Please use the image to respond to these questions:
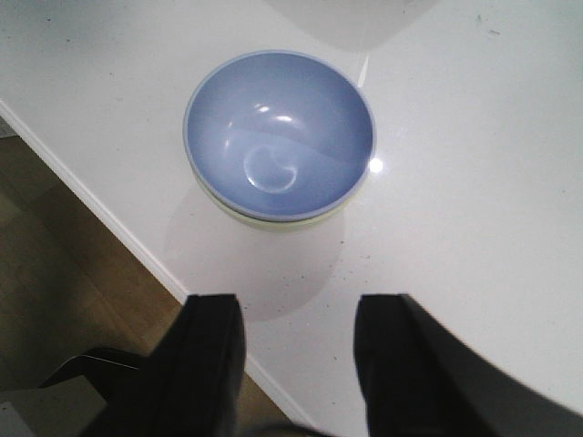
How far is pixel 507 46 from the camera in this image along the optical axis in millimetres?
451

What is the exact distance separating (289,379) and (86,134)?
267mm

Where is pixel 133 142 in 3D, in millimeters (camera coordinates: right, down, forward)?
(-135, -57, 391)

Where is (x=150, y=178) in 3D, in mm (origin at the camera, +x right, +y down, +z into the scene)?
(-115, -24, 377)

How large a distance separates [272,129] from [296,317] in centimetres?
15.3

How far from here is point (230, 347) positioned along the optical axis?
0.10 metres

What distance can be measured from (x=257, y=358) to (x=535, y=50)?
397mm

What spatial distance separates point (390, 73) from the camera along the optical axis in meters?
0.43

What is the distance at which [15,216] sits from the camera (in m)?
1.15

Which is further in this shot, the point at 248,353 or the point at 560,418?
the point at 248,353

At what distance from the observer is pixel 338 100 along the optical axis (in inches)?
13.63

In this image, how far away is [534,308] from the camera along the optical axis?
338mm

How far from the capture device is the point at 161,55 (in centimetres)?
43.4

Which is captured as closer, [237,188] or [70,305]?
[237,188]

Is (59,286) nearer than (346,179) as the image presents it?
No

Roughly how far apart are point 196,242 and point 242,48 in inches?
8.08

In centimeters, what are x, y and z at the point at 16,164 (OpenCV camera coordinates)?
(-73.0, -11.7, 121.6)

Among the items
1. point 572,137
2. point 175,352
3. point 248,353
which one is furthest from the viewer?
point 572,137

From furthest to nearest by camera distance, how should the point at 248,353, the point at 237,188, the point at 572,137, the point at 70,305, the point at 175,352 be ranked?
the point at 70,305 > the point at 572,137 > the point at 237,188 > the point at 248,353 > the point at 175,352

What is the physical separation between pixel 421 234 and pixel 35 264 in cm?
103.8

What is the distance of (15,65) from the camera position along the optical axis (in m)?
0.42

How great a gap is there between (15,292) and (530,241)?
1109 millimetres

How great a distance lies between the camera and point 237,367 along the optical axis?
0.337 feet
